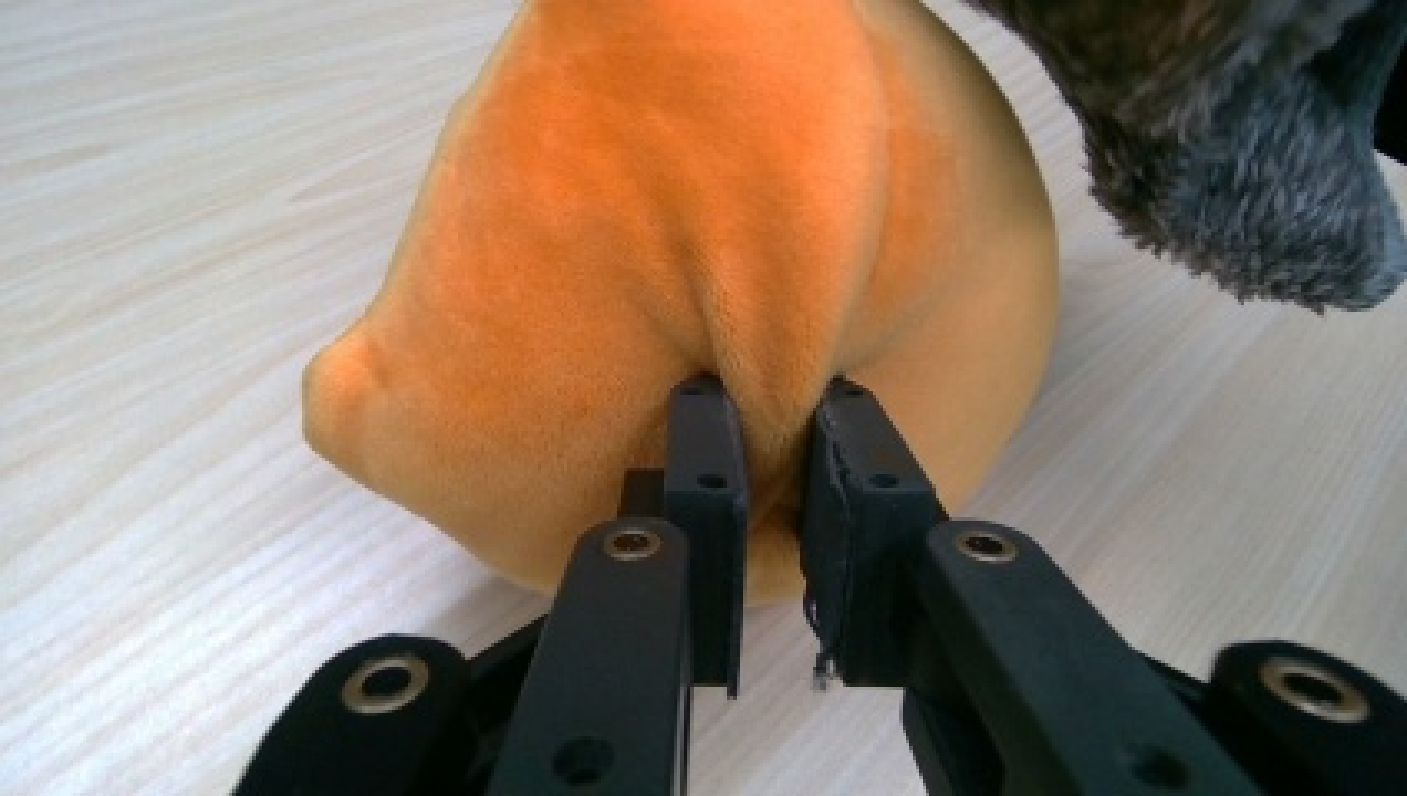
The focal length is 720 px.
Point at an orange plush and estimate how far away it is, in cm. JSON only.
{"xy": [735, 194], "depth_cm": 10.2}
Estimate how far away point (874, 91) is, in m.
0.09
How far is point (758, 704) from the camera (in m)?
0.16
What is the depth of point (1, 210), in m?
0.22
